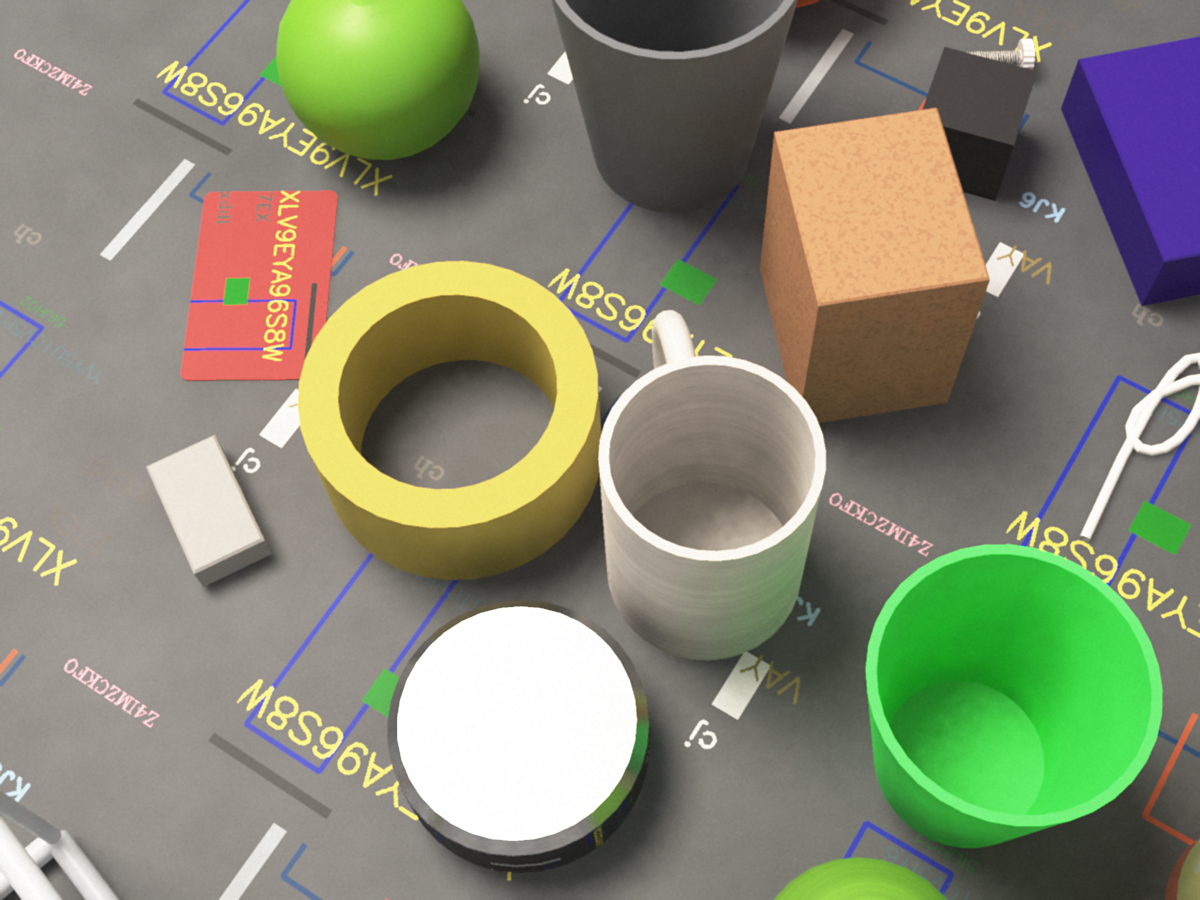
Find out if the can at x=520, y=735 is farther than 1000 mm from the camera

No.

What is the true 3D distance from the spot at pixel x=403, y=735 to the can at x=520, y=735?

38 mm.

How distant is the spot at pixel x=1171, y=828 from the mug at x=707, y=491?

193 mm.

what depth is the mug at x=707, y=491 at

593 mm.

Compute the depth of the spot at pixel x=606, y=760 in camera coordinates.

520 mm.

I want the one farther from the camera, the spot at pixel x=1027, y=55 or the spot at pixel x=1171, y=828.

The spot at pixel x=1027, y=55.

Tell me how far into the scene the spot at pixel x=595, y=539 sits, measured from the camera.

591 mm.

